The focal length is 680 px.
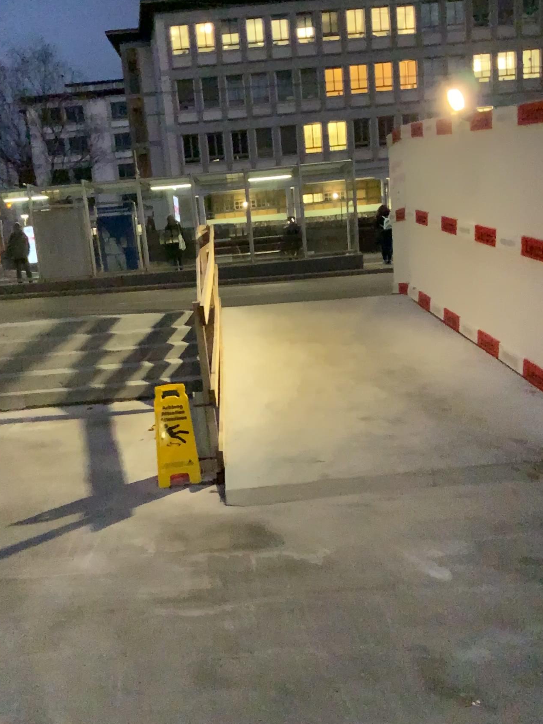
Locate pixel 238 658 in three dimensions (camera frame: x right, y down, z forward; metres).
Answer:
(-0.12, 1.07, 2.41)

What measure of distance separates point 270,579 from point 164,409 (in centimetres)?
178

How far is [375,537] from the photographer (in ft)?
10.8

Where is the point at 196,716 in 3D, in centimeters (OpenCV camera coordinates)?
(-24, 113, 214)

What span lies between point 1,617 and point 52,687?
2.02 ft

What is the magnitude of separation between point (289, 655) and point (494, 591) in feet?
2.97

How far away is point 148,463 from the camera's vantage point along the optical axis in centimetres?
470

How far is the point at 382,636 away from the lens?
249 cm

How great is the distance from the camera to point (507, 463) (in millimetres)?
4080

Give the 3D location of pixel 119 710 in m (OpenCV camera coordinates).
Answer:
(-0.50, 1.14, 2.19)

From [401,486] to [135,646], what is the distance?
1.87 m

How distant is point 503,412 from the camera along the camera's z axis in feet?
16.0

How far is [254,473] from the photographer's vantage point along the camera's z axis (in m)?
4.15

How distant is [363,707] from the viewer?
213 cm

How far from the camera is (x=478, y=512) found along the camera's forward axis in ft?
11.5

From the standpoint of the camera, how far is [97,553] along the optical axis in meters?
3.34

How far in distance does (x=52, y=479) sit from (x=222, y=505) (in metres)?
1.42
